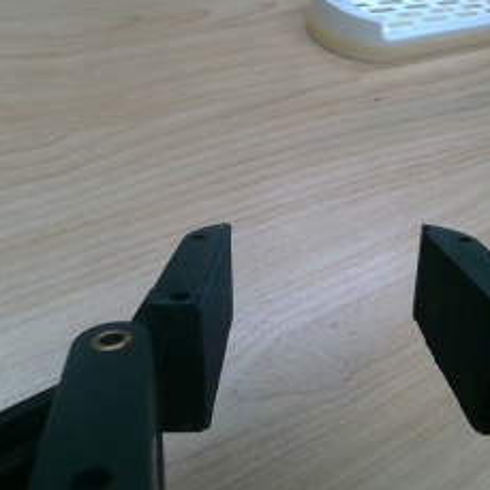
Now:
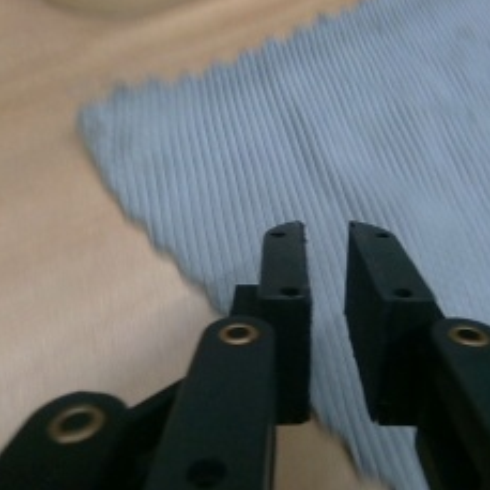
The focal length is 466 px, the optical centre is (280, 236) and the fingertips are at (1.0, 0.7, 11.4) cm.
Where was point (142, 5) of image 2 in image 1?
[391, 57]
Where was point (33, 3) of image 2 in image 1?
[318, 48]
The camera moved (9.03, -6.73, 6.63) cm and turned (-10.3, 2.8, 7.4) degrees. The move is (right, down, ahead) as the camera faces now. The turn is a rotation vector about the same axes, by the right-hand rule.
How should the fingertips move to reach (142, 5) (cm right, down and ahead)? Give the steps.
Same point in image 1: (391, 57)
Lens distortion: small
Corrected for the turn = (391, 57) rotated by (10.3, -2.8, -7.4) degrees = (345, -58)
Shift in x = 345 - 142 = 203 px
Pixels from centre = 345 - 280 = 65 px
Depth = (focal length × move right - pixels from centre × move ahead) / shift = (466 × 9.03 - 65 × 6.63) / 203 = (4207.98 - 430.95) / 203 = 3777.03 / 203 = 18.6 cm
Right of the camera = (x - centre x) × depth / focal length = (142 - 280) × 18.6 / 466 = -5.5 cm
Down from the camera = (y - centre y) × depth / focal length = (5 - 236) × 18.6 / 466 = -9.2 cm
Offset = (right, down, depth) - fingertips = (-5.5, -9.2, 18.6) - (1.0, 0.7, 11.4) = (-6.5, -9.9, 7.2) cm
Is that point where the fingertips would close? no
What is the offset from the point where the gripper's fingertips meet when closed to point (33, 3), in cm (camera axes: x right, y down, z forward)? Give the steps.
Same point in image 1: (318, 48)
Lens distortion: small
Corrected for the turn = (318, 48) rotated by (10.3, -2.8, -7.4) degrees = (265, -60)
Shift in x = 265 - 33 = 232 px
Pixels from centre = 265 - 280 = -15 px
Depth = (focal length × move right - pixels from centre × move ahead) / shift = (466 × 9.03 - (-15) × 6.63) / 232 = (4207.98 - (-99.45)) / 232 = 4307.43 / 232 = 18.6 cm
Right of the camera ≈ -10.0 cm
Down from the camera ≈ -9.4 cm
Offset = (right, down, depth) - fingertips = (-10.0, -9.4, 18.6) - (1.0, 0.7, 11.4) = (-11.0, -10.1, 7.2) cm
Is that point where the fingertips would close? no
